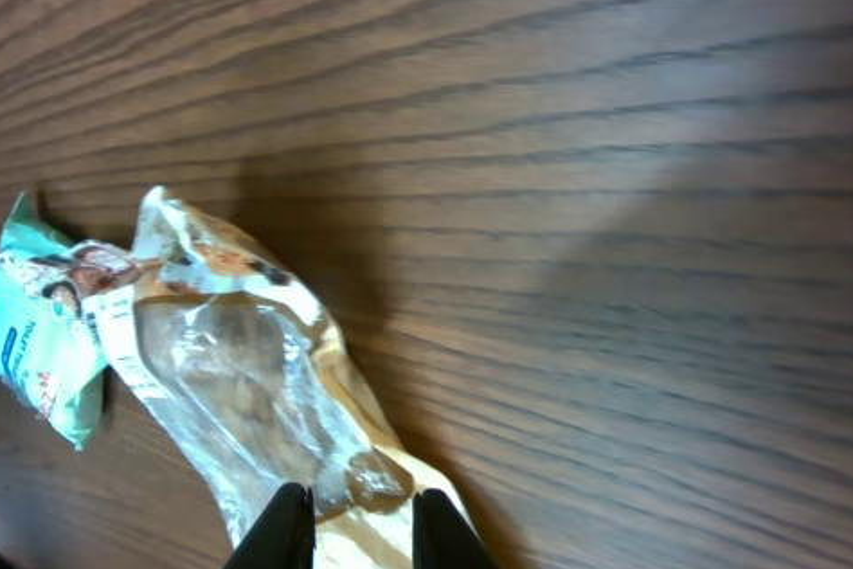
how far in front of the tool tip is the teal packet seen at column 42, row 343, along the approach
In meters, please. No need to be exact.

Approx. 0.15 meters

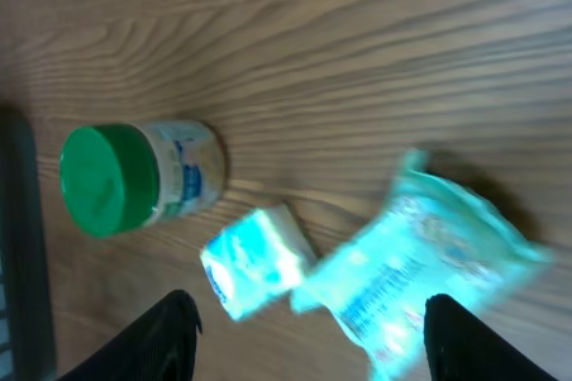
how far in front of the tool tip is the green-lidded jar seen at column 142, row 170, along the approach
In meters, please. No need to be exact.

Approx. 0.14 meters

